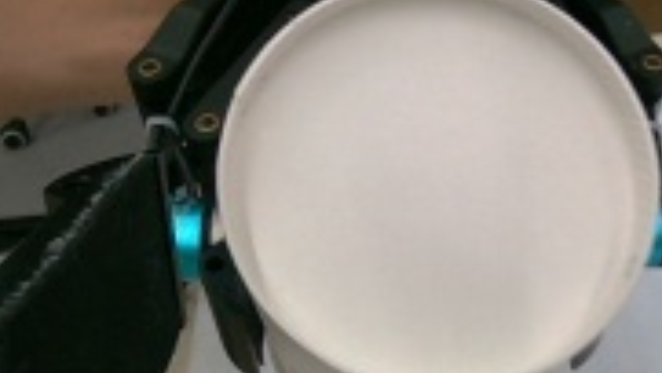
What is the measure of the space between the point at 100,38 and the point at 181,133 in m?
0.155

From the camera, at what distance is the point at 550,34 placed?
0.399 feet

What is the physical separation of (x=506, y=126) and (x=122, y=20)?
22.3cm

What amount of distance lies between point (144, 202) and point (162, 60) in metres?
0.085

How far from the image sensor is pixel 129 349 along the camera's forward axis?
9.4 cm

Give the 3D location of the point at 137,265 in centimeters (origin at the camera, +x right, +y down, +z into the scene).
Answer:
(-2.2, 0.9, 9.7)

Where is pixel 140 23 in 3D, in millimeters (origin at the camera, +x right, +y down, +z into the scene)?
(-68, -59, 307)

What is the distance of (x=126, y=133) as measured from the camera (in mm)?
1971

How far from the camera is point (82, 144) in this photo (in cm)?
196.0

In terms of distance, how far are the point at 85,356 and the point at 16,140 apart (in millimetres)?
2057

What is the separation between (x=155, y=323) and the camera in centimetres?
10.1

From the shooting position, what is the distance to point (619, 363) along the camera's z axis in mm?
329

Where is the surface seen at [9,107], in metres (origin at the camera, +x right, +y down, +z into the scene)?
(-0.125, -0.030, 0.331)

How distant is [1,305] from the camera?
7.3cm

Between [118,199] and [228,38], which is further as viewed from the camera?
[228,38]

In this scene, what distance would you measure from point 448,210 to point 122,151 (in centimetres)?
184.6

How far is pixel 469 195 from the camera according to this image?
0.113 meters

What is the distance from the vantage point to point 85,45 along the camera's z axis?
0.311 m
